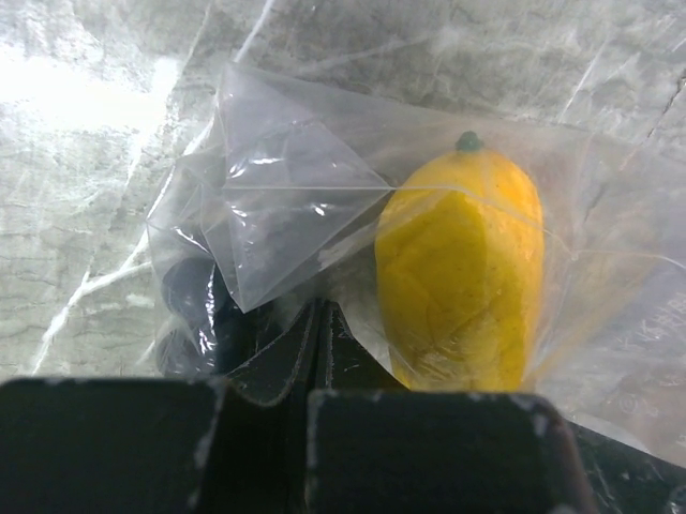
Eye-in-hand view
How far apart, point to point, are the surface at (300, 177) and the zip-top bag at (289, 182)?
0.4cm
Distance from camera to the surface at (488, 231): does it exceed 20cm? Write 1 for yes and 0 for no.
0
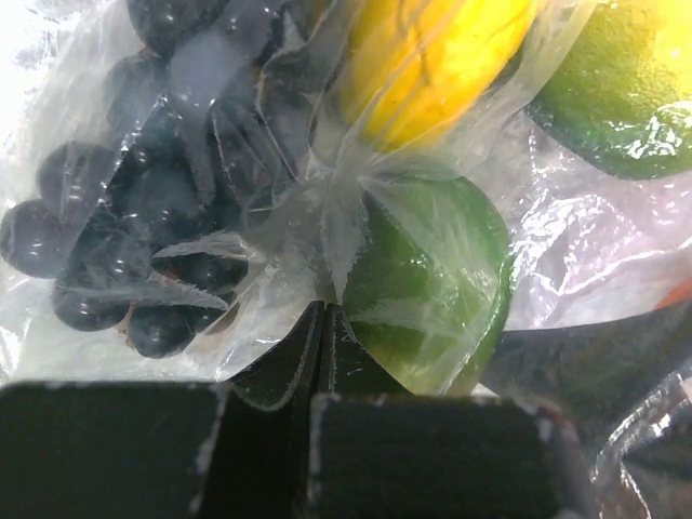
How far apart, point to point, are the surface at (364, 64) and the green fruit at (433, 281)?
6.8cm
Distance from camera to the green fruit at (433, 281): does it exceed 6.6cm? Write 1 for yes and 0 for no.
1
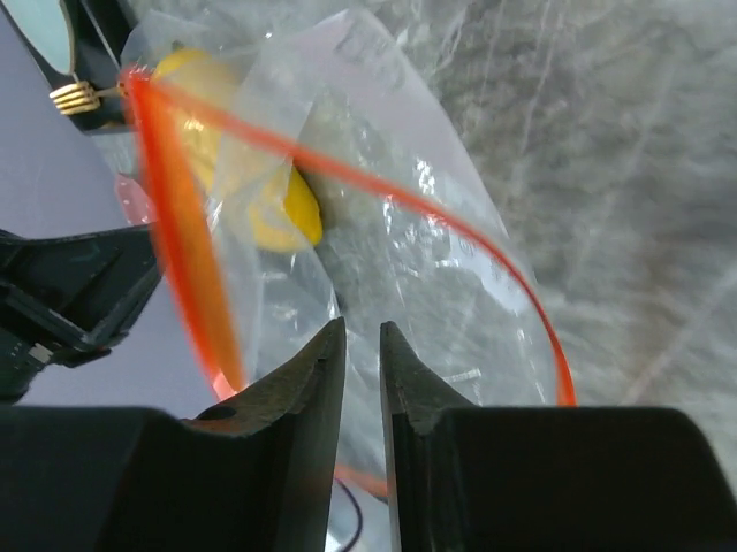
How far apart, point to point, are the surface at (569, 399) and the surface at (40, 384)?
68.3cm
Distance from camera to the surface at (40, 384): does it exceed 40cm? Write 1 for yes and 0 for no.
1
